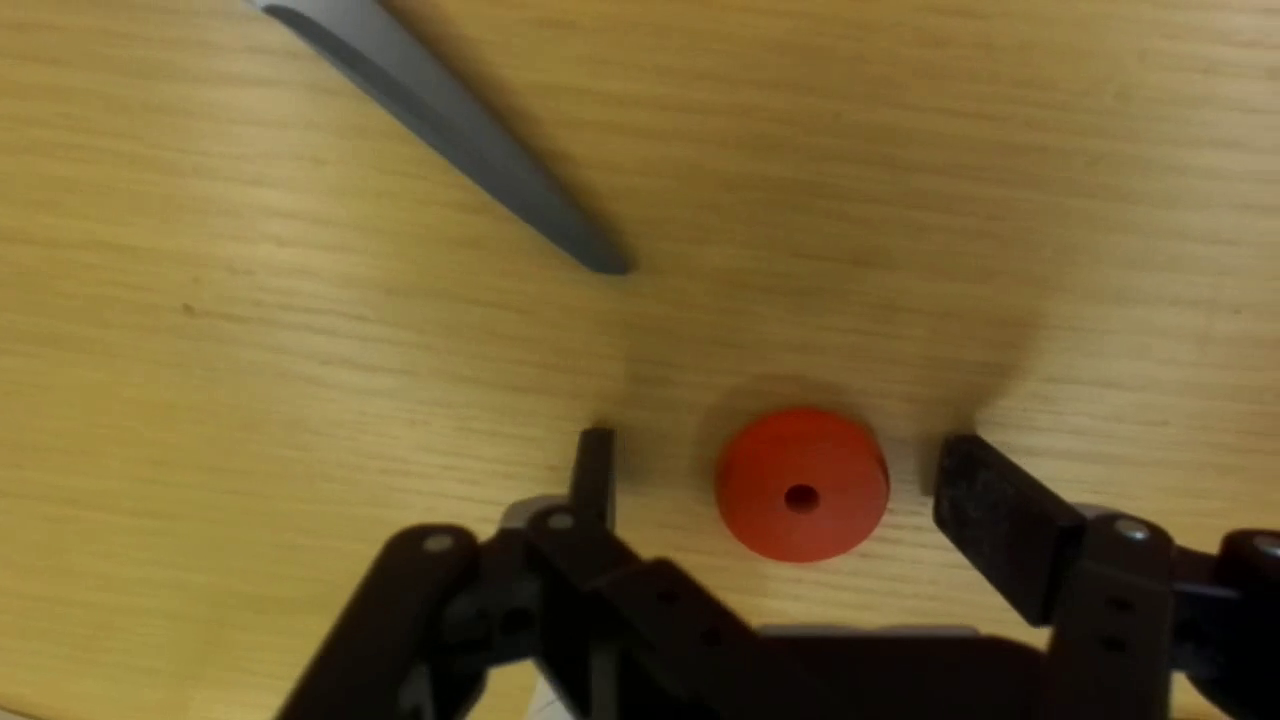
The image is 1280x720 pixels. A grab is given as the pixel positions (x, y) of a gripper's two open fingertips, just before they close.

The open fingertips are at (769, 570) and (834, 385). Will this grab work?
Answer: Yes

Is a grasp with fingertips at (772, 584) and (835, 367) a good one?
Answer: Yes

